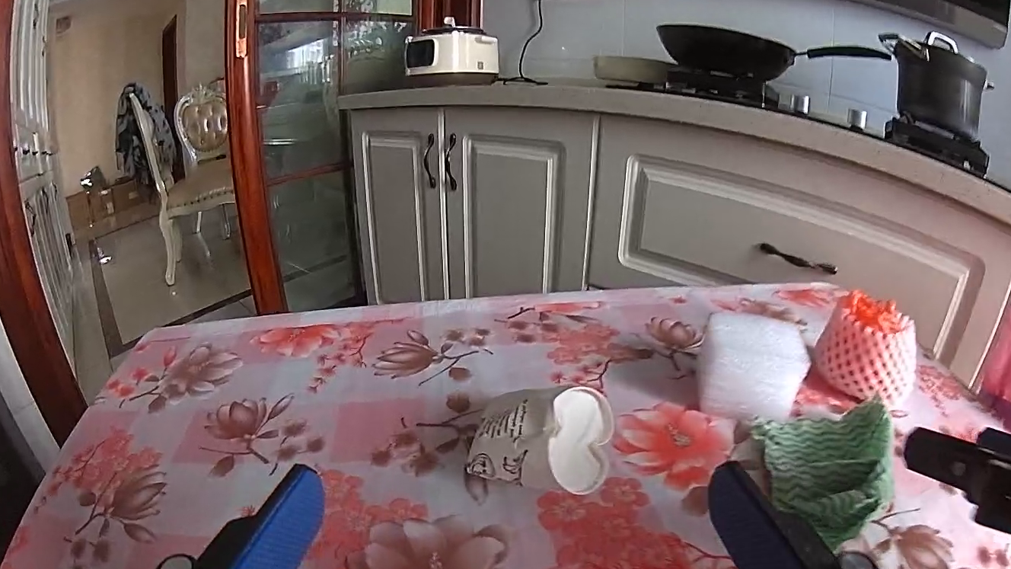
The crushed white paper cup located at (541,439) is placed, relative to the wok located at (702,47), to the left in this shot.
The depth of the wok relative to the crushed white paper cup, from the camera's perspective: farther.
